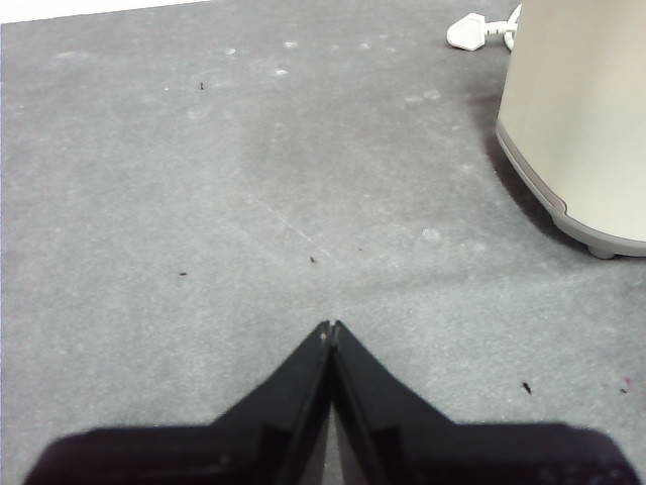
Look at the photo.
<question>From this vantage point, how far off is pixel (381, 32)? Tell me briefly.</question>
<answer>Pixel (381, 32) sits 50.5 cm from the camera.</answer>
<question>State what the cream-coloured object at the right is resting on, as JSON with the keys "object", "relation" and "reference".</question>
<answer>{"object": "cream-coloured object", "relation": "on", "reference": "grey surface"}</answer>
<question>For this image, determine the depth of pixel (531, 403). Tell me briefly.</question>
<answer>The picture puts pixel (531, 403) at a depth of 19.4 cm.</answer>
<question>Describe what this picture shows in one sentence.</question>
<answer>A mostly bare, worn grey surface with a few dark specks is seen past a dark gripper, with part of a cream-coloured object and a white plug at the upper right.</answer>
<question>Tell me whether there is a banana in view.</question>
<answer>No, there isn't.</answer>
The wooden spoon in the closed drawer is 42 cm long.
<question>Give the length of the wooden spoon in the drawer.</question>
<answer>42 cm</answer>
